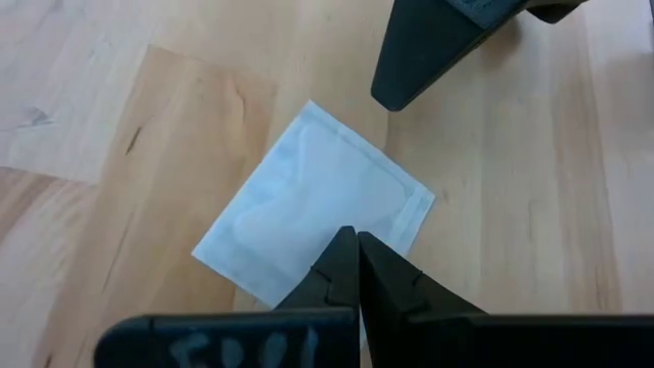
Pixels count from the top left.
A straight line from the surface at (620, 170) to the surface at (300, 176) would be 17 centimeters long.
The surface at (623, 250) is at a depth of 16 centimeters.
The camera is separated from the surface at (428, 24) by 9 centimeters.
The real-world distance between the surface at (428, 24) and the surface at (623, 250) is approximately 15 centimeters.
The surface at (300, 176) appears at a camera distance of 11 centimeters.
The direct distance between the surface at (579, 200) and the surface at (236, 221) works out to 16 centimeters.
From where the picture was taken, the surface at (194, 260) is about 9 centimeters away.
